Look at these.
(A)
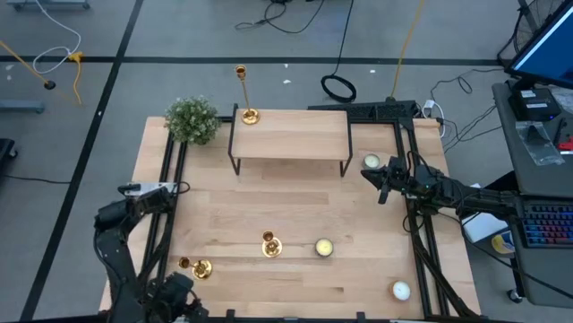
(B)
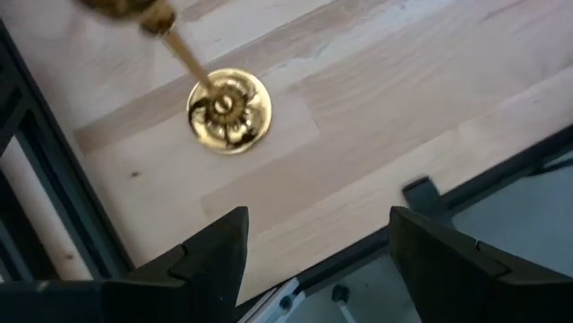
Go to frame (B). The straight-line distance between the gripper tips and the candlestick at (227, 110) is 154 millimeters.
